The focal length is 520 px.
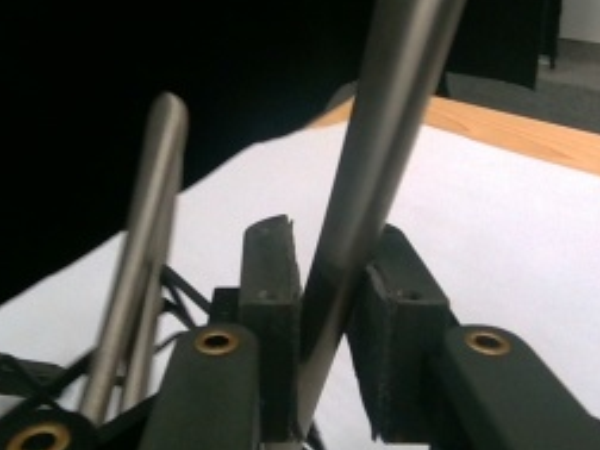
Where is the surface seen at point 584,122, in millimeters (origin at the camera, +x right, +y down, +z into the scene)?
(806, -291, 1509)

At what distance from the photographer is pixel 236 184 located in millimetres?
461

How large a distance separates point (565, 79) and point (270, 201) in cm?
162.1

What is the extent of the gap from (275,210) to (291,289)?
1.103ft

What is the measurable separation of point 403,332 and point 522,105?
1752 millimetres

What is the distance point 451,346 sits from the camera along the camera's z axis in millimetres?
72

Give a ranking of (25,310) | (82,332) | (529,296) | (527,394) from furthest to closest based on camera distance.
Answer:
(25,310), (82,332), (529,296), (527,394)

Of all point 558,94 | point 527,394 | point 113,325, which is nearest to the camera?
point 527,394

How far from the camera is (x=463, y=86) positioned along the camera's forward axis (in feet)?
5.948

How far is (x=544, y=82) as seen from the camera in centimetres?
173.8

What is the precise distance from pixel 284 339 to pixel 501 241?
28.8 centimetres

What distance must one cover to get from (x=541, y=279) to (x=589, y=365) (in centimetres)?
5.9

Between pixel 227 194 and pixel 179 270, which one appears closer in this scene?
pixel 179 270

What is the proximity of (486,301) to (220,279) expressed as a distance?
17.8cm

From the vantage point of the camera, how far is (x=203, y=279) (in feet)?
1.224

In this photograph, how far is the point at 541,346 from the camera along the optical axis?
0.271 m

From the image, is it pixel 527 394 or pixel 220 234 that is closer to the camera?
pixel 527 394

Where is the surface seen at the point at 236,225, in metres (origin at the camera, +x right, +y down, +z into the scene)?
(-0.051, 0.000, 0.414)

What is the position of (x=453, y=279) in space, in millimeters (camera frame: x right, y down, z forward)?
(93, 33, 320)

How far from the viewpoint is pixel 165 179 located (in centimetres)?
15.8

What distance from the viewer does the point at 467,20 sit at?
1383 mm

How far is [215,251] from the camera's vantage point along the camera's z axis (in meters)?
0.396

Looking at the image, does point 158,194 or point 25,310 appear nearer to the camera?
point 158,194
